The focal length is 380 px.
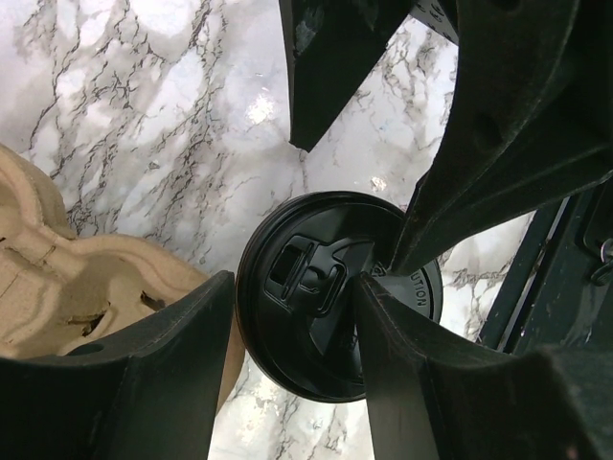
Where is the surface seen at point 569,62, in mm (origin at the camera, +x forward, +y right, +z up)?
(74, 52, 34)

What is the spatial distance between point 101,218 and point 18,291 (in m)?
0.082

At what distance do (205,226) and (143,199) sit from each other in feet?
0.141

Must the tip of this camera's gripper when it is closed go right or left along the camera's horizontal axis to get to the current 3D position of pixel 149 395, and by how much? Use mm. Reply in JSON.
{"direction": "left", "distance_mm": 24}

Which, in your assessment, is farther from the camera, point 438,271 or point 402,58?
point 402,58

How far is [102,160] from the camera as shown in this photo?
0.239 metres

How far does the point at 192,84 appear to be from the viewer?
25.7 cm

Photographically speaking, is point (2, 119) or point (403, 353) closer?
point (403, 353)

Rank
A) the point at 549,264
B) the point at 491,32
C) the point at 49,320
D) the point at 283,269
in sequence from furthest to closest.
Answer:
the point at 549,264, the point at 49,320, the point at 283,269, the point at 491,32

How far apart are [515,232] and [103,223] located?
1.043ft

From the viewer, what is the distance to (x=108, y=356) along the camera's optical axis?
2.79 inches

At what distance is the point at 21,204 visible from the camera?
0.534 feet

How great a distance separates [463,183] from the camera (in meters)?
0.099

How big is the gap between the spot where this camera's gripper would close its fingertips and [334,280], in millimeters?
17

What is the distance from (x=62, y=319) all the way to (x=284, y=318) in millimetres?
116

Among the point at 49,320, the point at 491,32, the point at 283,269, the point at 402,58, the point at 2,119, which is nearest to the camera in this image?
the point at 491,32

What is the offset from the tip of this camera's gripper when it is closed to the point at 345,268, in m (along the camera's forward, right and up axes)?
(0.001, 0.021, 0.005)

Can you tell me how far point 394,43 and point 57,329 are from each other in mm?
303

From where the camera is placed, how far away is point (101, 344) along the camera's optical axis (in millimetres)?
80

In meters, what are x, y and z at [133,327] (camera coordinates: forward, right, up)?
(0.092, -0.043, -0.023)

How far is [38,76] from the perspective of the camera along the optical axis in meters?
0.233

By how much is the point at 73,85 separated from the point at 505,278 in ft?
1.150

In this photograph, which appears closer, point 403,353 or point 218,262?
point 403,353

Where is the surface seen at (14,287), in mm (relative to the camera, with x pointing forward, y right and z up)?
(162, -129, -23)

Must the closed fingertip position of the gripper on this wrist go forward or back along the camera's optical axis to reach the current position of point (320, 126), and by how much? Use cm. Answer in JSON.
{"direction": "forward", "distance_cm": 4.4}

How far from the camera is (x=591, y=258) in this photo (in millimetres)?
337

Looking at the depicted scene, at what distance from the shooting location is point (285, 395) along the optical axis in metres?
0.257
